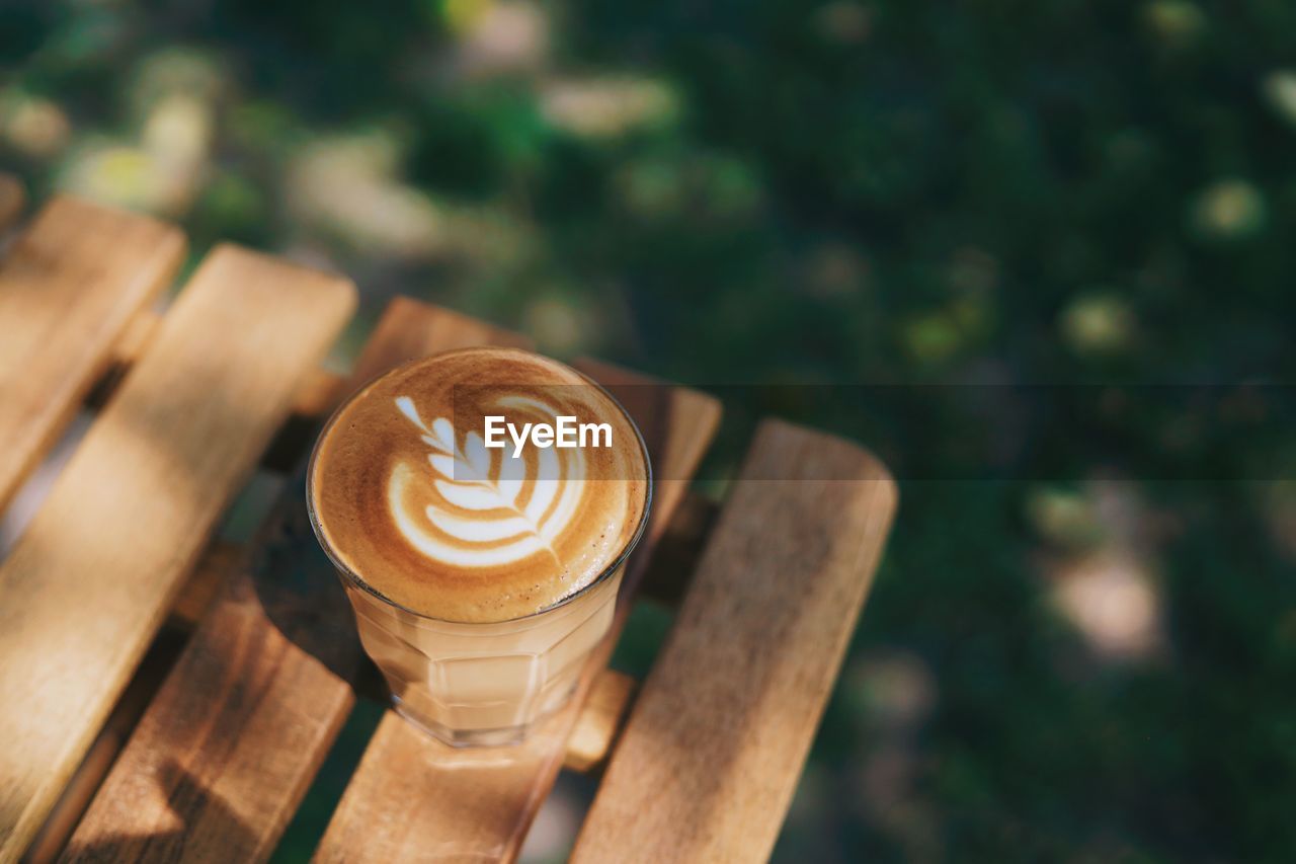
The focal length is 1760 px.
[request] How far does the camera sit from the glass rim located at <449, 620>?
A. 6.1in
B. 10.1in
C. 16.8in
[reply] C
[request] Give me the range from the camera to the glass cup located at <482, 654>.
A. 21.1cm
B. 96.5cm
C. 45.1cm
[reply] C
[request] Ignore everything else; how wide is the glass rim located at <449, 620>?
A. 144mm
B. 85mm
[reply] B
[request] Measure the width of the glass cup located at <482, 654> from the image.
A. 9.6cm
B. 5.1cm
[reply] A
